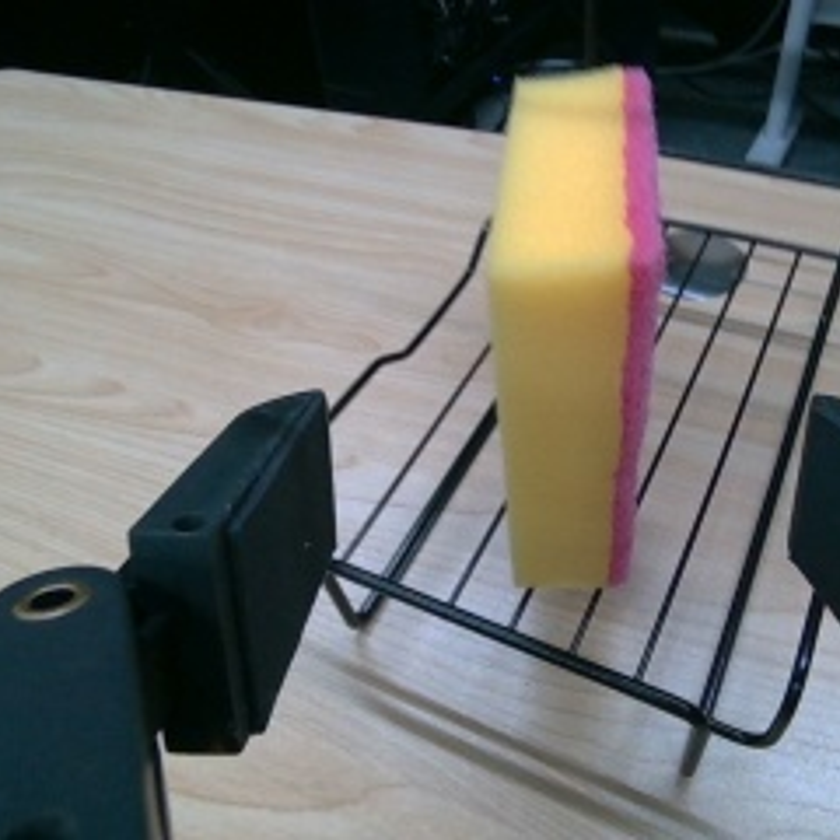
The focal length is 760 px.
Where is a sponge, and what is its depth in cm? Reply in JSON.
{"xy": [572, 267], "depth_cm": 12.7}
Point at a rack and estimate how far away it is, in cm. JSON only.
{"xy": [649, 635], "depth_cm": 23.0}
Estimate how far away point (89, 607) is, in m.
0.063
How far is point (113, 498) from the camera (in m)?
0.287
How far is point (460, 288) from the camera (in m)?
0.341
